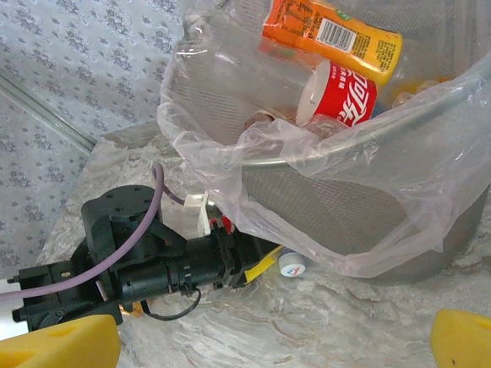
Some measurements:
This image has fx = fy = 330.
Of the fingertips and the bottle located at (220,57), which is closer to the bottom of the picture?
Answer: The fingertips.
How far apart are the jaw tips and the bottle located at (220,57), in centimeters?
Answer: 28.4cm.
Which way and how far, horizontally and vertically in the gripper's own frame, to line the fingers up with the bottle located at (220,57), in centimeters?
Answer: Left: 4.8cm; up: 6.4cm.
